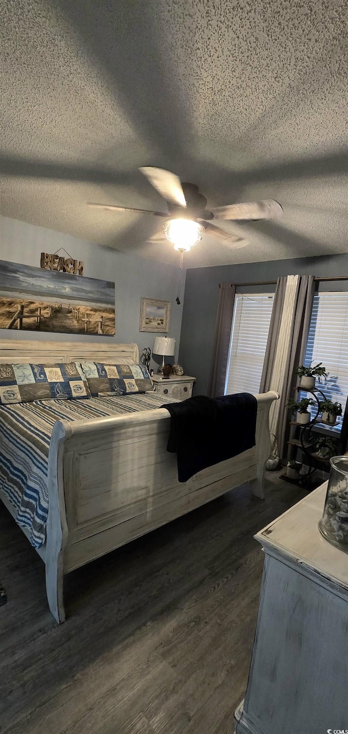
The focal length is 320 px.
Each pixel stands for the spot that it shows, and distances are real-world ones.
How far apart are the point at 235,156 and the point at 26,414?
90.8 inches

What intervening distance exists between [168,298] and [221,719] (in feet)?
14.2

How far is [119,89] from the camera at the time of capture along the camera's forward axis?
1379 mm

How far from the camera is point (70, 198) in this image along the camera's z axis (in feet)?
8.42

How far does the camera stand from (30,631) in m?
1.54

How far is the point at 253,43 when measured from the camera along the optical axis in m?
1.11

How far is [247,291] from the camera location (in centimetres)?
415

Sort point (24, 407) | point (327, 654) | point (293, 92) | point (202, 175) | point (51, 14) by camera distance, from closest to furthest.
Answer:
point (327, 654)
point (51, 14)
point (293, 92)
point (202, 175)
point (24, 407)

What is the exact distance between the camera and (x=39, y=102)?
152cm

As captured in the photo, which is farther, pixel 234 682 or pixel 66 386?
pixel 66 386

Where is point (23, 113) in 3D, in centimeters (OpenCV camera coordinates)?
(-76, -127, 160)

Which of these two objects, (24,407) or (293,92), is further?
(24,407)

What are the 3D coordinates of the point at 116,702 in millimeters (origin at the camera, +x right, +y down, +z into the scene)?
(-232, 1342, 1274)

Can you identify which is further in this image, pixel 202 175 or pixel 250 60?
pixel 202 175

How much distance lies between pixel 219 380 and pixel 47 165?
310 centimetres

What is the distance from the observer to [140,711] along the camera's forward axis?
1.25 metres

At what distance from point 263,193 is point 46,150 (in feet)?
4.66

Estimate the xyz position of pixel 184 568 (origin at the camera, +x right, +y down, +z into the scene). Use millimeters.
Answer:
(63, 1268, 2008)

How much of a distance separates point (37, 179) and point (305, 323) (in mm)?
2804

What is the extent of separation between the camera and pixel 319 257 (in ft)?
11.2

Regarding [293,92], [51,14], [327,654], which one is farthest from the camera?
[293,92]

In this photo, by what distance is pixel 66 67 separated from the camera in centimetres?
130

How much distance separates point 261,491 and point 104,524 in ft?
5.66
